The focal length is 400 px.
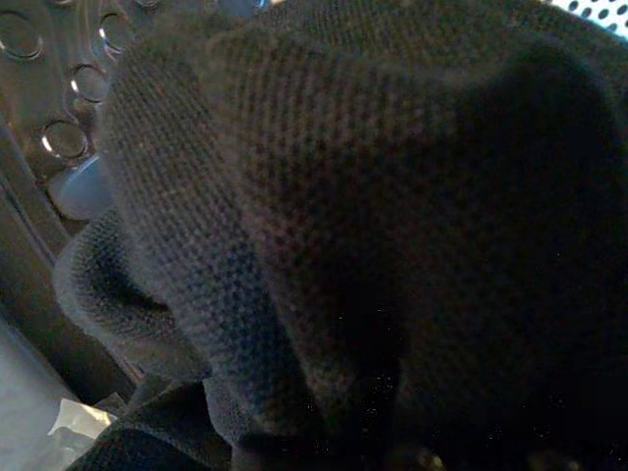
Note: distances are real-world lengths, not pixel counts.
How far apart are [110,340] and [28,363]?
5.89 inches

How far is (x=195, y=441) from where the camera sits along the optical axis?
0.266ft

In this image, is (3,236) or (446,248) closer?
(446,248)

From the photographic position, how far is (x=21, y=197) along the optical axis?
0.201 metres

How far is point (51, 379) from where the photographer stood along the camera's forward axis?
0.591ft

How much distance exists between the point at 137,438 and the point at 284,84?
7.3 centimetres

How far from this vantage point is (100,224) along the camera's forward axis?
0.066 metres

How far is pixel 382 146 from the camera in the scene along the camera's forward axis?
0.051 metres

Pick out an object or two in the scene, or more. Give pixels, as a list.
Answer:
- dark knit garment [343, 225]

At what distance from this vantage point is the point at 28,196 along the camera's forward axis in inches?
8.04

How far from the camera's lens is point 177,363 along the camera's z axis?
6.6 cm

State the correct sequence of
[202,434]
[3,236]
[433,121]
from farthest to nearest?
[3,236] > [202,434] > [433,121]

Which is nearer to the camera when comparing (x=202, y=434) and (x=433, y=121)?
(x=433, y=121)

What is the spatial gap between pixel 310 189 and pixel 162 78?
28 mm

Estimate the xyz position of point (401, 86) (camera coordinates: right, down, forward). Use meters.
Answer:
(0.012, -0.019, 0.052)

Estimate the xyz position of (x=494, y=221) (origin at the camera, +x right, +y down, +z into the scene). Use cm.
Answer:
(2.4, -0.1, 5.3)

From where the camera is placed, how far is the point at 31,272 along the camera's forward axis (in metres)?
0.198

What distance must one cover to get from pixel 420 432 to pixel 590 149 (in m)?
0.047
